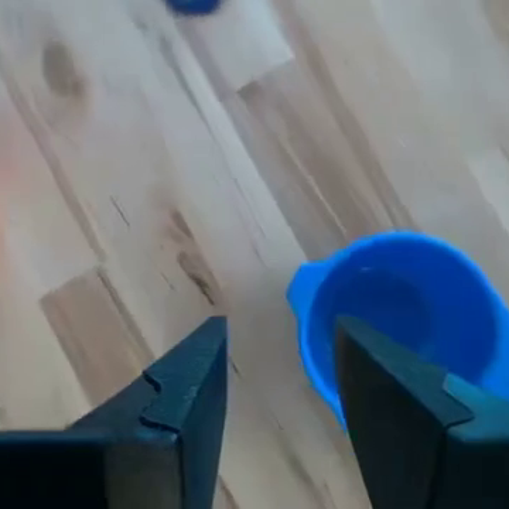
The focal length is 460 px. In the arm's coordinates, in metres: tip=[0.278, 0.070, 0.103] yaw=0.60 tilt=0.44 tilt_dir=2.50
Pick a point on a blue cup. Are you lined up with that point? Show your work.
Blue cup: at (403, 323)
Spot straight below the gripper: (296, 313)
Gap right in the image ≈ 0.048 m
Gap up in the image ≈ -0.006 m
Image right, in the arm's axes = (cos(yaw), sin(yaw)) = (cos(0.60), sin(0.60)) = (0.825, 0.565)
Image up, in the arm's axes = (-sin(yaw), cos(yaw)) = (-0.565, 0.825)
Move = gap right × image right + gap up × image up = 0.048 × (0.825, 0.565) + (-0.006) × (-0.565, 0.825) = (0.043, 0.022) m
Goal = tip + move = (0.278, 0.070) + (0.043, 0.022) = (0.321, 0.092) m
Length of the move = √(0.043² + 0.022²) = 0.048 m
Lined up (within 0.02 m)? 0.048 ≥ 0.02, so no
